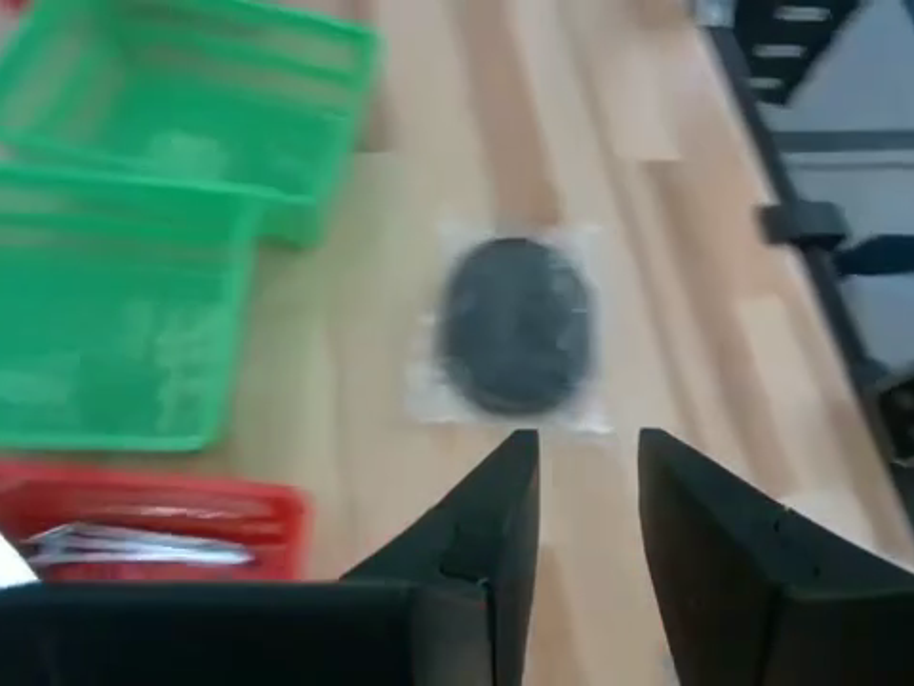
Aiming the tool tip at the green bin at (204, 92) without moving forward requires 7.8 in left and 2.9 in up.
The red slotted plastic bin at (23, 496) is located 8.6 in from the end effector's fingertips.
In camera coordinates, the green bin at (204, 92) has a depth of 13.4 in.
